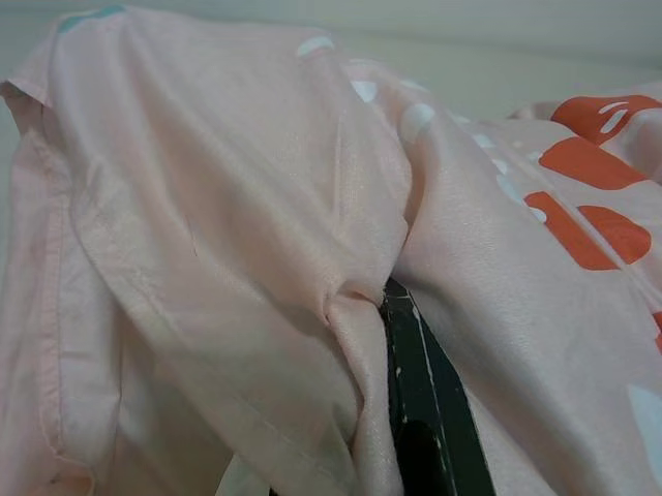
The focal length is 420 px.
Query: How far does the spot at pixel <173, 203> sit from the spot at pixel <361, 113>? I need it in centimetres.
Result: I'd say 5.8 cm.
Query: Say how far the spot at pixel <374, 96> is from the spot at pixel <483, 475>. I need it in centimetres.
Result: About 11.7 cm, straight-line.
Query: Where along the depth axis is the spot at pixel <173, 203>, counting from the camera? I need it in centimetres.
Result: About 11.2 cm.
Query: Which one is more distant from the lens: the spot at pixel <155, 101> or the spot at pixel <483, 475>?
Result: The spot at pixel <155, 101> is deeper.
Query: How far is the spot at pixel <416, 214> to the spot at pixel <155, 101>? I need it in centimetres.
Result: Estimated: 8.7 cm.
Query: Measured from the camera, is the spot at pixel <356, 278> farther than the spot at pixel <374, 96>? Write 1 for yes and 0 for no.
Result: 0
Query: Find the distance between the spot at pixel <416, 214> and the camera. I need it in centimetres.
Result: Around 10.4 cm.
